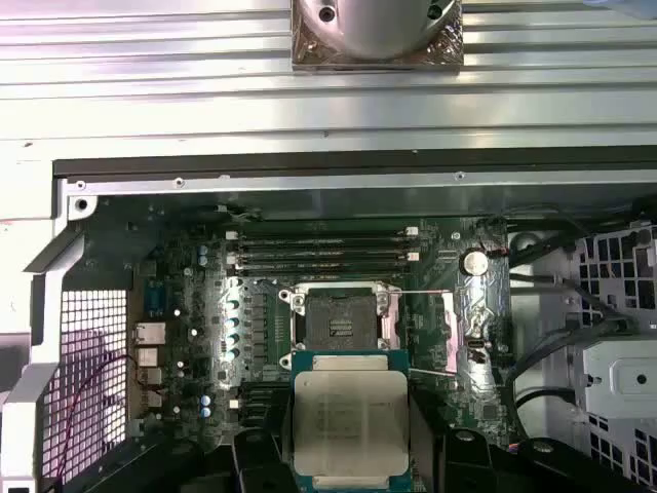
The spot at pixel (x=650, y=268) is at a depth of 0.27 meters.
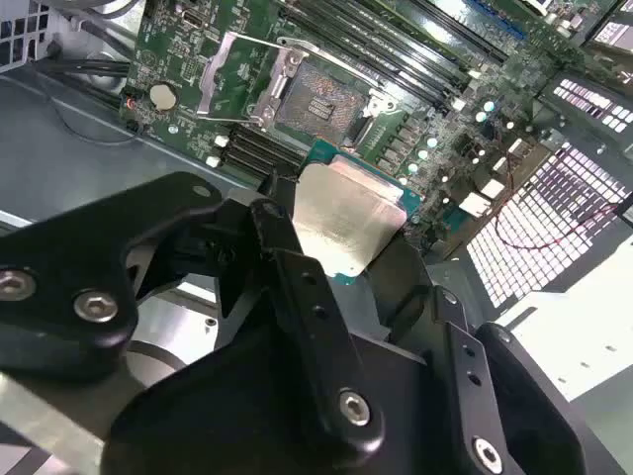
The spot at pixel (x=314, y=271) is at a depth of 0.09 meters.
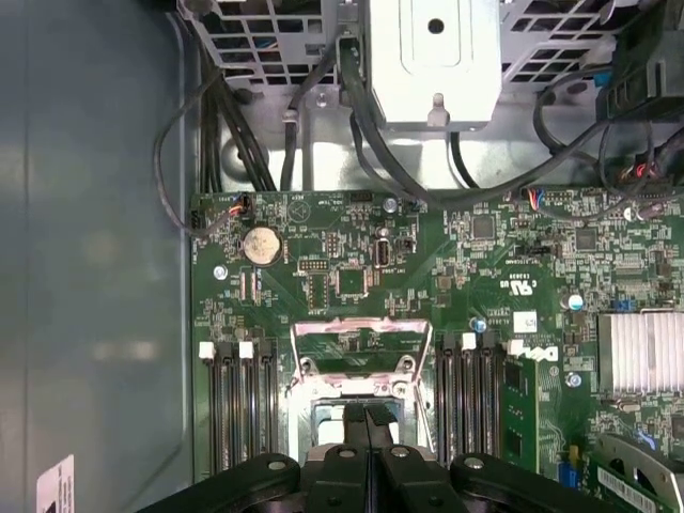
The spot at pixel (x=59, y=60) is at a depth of 0.13 meters.
